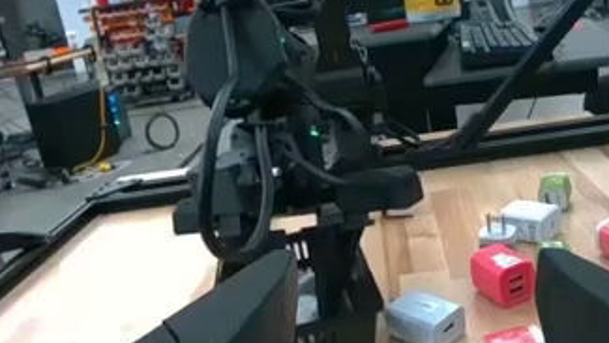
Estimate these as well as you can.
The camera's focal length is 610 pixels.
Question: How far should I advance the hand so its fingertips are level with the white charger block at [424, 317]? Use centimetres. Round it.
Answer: Around 26 cm forward.

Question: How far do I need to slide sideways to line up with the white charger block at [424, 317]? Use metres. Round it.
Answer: Estimate: 0.03 m to the right.

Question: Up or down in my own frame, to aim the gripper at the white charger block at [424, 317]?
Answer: Move down.

